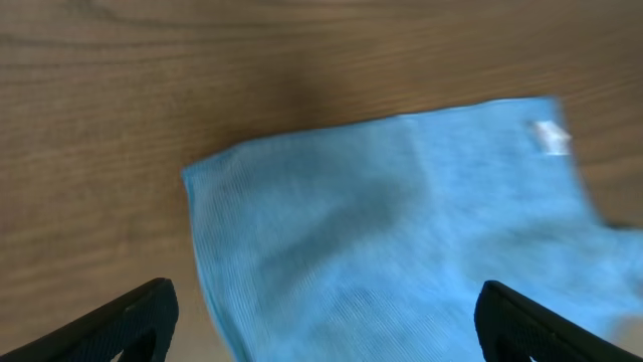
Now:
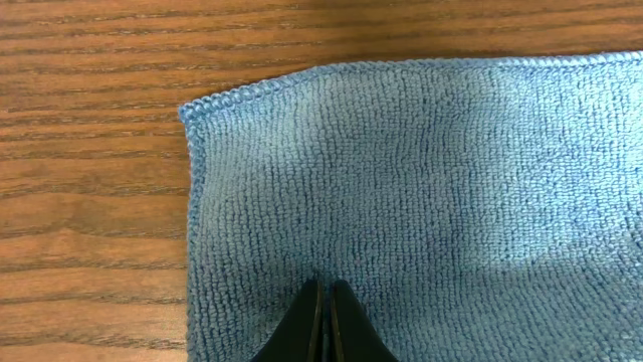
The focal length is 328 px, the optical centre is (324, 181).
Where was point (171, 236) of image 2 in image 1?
[175, 235]
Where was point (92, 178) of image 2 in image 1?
[134, 215]
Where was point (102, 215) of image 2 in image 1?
[141, 231]
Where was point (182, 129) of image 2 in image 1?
[175, 186]
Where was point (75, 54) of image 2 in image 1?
[120, 161]
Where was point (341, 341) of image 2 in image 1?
on the gripper
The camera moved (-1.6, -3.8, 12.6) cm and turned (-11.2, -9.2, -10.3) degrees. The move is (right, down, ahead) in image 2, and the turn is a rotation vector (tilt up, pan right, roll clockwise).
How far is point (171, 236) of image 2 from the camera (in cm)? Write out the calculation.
Match in image 1: (175, 235)
Lens distortion: small
With the camera's turn undone = (175, 235) rotated by (11.2, 9.2, 10.3) degrees = (234, 148)
Parallax in y = 148 − 236 = -88 px
Pixels from centre = 148 − 181 = -33 px
Depth = (focal length × move down − pixels from centre × move ahead) ÷ parallax = (328 × (-3.8) − (-33) × 12.6) ÷ (-88) = (-1246.4 − (-415.8)) ÷ (-88) = -830.6 ÷ (-88) = 9.4 cm
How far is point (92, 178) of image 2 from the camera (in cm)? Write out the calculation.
Match in image 1: (134, 215)
Lens distortion: small
With the camera's turn undone = (134, 215) rotated by (11.2, 9.2, 10.3) degrees = (200, 123)
Parallax in x = 200 − 92 = 108 px
Pixels from centre = 200 − 324 = -124 px
Depth = (focal length × move right − pixels from centre × move ahead) ÷ parallax = (328 × (-1.6) − (-124) × 12.6) ÷ 108 = (-524.8 − (-1562.4)) ÷ 108 = 1037.6 ÷ 108 = 9.6 cm
